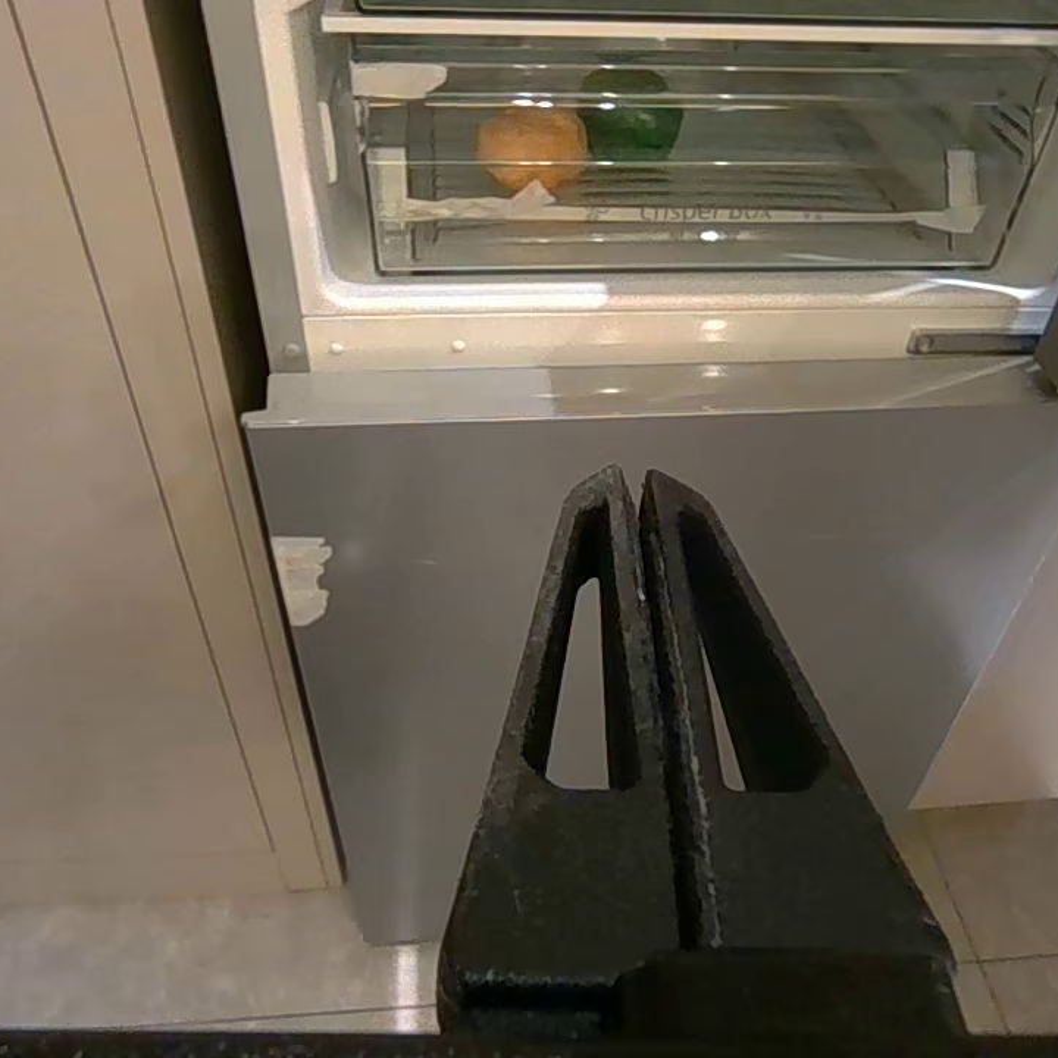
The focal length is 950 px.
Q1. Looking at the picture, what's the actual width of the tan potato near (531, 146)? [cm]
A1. The tan potato near (531, 146): about 4.8 cm.

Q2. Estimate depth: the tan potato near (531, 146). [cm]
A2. 61.4 cm or so.

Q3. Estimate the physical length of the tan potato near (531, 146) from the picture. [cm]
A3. About 7.3 cm.

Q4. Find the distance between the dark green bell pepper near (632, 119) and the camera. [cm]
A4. Its depth is about 61.5 cm.

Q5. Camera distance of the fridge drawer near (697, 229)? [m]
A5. It's about 0.669 m away.

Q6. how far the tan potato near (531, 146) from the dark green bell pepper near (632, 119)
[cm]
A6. That's roughly 6.8 cm.

